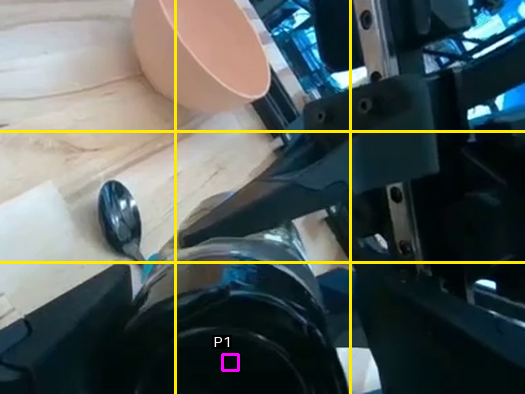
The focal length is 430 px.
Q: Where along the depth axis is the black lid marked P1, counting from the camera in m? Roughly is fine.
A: 0.08 m.
